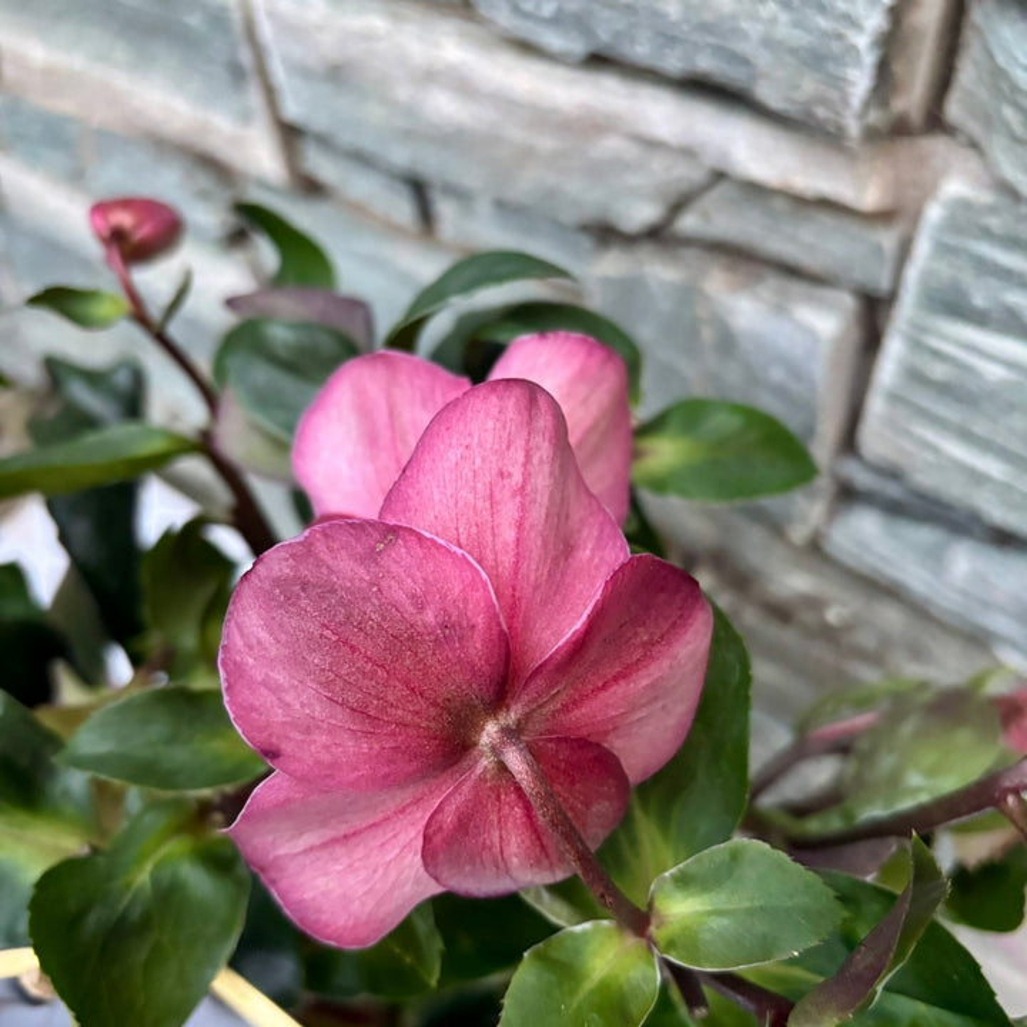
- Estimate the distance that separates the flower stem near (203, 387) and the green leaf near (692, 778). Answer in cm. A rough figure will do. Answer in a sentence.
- A string stretched from the flower stem near (203, 387) to the green leaf near (692, 778) would measure 12 centimetres.
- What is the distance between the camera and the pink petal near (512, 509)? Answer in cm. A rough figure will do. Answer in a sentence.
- The depth at the pink petal near (512, 509) is 21 centimetres.
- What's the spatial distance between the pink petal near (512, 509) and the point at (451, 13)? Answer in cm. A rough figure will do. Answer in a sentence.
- The estimated distance from the point at (451, 13) to the pink petal near (512, 509) is 16 centimetres.
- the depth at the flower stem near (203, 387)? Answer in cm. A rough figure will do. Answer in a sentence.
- The z-distance from the camera to the flower stem near (203, 387) is 31 centimetres.
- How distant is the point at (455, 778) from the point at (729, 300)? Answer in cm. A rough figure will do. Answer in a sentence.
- The Euclidean distance from the point at (729, 300) to the point at (455, 778) measures 16 centimetres.
